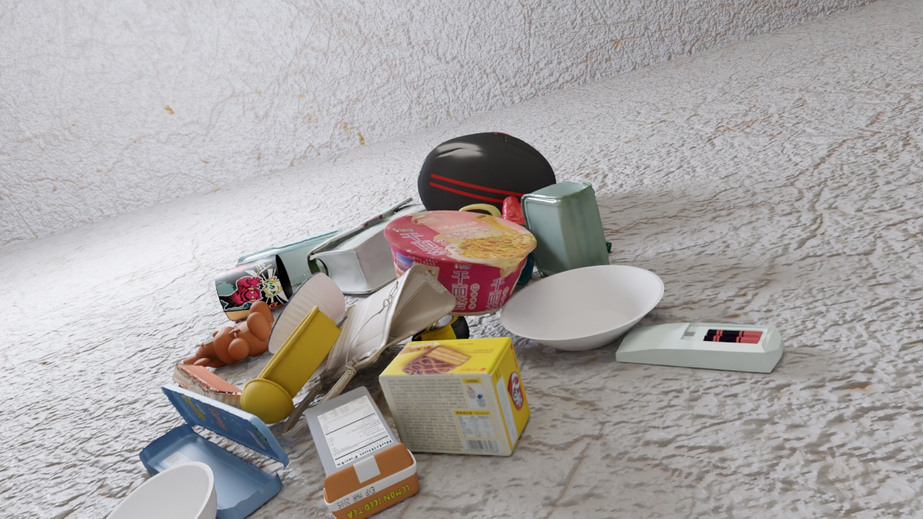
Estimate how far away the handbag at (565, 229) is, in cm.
84.1
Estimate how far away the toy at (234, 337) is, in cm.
89.3
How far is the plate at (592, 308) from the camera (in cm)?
71.0
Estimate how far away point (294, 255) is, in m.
1.120
